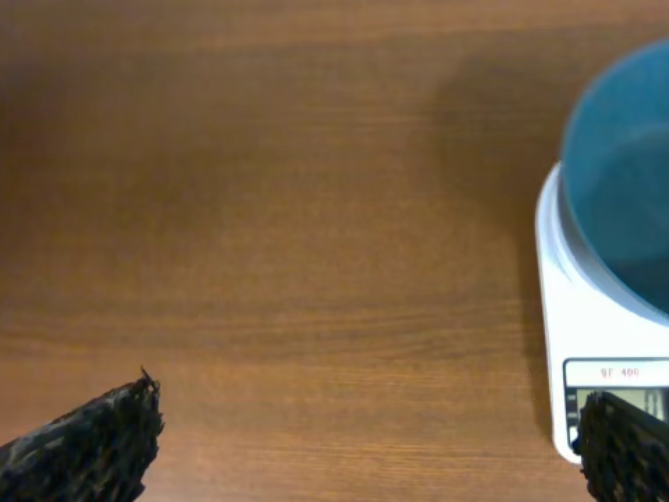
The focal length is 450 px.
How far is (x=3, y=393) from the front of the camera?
0.362 meters

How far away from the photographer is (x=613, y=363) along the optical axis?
264 mm

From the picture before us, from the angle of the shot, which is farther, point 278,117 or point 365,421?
point 278,117

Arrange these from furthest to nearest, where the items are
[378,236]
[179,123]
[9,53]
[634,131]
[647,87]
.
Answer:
[9,53], [179,123], [378,236], [634,131], [647,87]

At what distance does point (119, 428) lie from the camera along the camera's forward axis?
84 mm

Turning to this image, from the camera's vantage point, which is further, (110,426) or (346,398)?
(346,398)

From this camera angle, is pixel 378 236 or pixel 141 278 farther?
pixel 141 278

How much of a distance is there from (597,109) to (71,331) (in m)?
0.398

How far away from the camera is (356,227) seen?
0.346 meters

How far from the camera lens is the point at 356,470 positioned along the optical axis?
297mm

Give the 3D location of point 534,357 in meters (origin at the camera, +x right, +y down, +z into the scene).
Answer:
(0.136, 0.072, 0.294)

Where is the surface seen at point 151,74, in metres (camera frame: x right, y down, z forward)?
(-0.165, -0.160, 0.427)

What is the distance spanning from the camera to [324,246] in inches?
13.64

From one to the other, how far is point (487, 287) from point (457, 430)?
3.87 inches

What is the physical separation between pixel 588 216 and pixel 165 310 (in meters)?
0.308

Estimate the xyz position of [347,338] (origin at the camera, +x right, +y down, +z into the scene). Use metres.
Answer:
(0.010, 0.062, 0.323)

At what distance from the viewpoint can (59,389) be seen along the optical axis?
354 mm

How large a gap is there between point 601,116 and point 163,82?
360 millimetres

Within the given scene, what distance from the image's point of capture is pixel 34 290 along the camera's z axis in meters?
0.383

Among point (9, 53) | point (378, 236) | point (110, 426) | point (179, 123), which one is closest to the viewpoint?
point (110, 426)

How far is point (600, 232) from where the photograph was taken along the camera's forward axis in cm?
27.1

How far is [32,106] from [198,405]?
1.056 ft

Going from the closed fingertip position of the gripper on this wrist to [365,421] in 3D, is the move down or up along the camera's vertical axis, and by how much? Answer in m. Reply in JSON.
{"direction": "down", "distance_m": 0.082}

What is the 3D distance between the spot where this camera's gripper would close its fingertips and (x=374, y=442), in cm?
22.6

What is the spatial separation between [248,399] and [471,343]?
0.161m

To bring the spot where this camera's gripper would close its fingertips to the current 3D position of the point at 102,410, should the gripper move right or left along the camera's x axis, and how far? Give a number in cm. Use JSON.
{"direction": "left", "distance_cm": 4.8}

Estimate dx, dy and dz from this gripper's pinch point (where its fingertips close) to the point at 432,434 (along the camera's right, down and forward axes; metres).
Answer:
(0.057, 0.087, 0.199)
